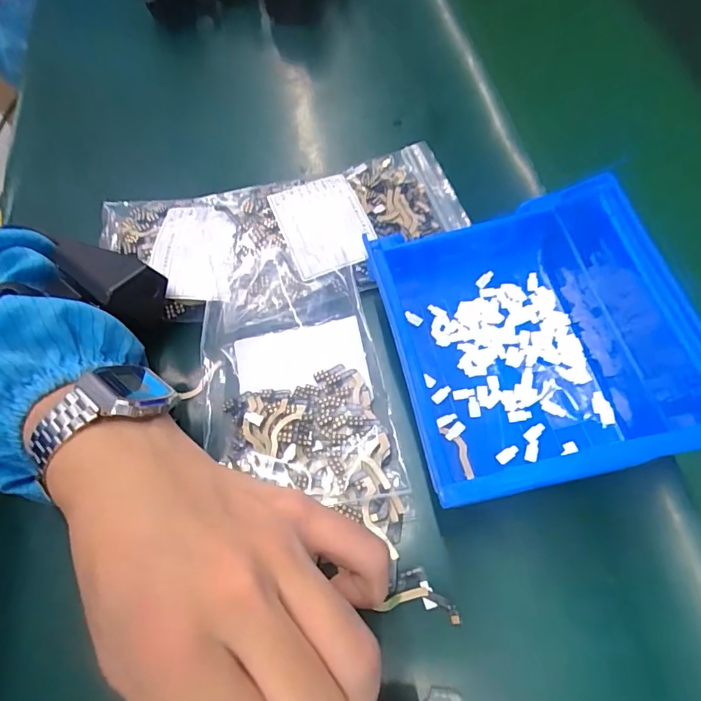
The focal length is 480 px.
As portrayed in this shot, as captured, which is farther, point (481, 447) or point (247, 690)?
point (481, 447)

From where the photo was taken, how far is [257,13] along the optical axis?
425mm

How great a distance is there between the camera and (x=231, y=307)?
27.6cm

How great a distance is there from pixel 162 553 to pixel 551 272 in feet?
0.747

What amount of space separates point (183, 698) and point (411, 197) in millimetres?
271

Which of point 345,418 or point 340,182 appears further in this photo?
point 340,182

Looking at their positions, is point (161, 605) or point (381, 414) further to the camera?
point (381, 414)

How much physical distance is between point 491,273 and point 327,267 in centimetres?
9.0

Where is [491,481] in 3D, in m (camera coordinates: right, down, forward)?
(0.065, 0.061, 0.223)

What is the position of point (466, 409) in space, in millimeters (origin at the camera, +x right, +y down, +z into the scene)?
(58, 29, 240)

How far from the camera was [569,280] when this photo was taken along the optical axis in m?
0.262

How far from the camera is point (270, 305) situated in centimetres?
27.4

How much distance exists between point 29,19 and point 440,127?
2.150 ft

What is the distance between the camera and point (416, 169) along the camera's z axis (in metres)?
0.310

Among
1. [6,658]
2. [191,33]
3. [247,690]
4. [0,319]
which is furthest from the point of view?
[191,33]

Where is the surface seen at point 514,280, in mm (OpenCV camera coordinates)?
(89, -38, 262)

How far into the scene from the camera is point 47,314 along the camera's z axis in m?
0.214

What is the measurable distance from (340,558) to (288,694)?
0.158 feet

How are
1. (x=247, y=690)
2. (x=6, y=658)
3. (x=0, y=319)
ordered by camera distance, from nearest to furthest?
1. (x=247, y=690)
2. (x=0, y=319)
3. (x=6, y=658)

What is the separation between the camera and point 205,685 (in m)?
0.133

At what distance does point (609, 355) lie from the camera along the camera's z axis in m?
0.241

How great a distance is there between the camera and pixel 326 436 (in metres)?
0.238

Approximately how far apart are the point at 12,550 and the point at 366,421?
19.4 centimetres
